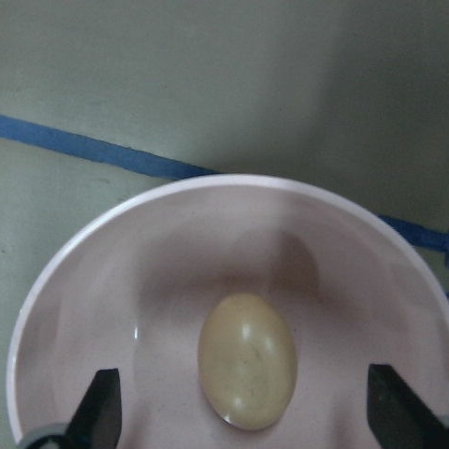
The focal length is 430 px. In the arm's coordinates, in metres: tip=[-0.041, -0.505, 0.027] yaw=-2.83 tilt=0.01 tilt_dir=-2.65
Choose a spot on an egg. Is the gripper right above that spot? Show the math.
Egg: pixel (247, 361)
Going straight down, the gripper lands at: (238, 364)
Error right in the image: about 0.003 m
Error up in the image: about 0.001 m
Image right, in the arm's axes = (cos(yaw), sin(yaw)) = (cos(-2.83), sin(-2.83)) = (-0.952, -0.307)
Image up, in the arm's axes = (-sin(yaw), cos(yaw)) = (0.307, -0.952)
Move = error right * image right + error up * image up = 0.003 * (-0.952, -0.307) + 0.001 * (0.307, -0.952) = (-0.003, -0.002) m
Goal = tip + move = (-0.041, -0.505) + (-0.003, -0.002) = (-0.044, -0.507) m
Distance to move = sqrt((-0.003)^2 + (-0.002)^2) = 0.004 m
Lined up (within 0.02 m)? 0.004 < 0.02, so yes
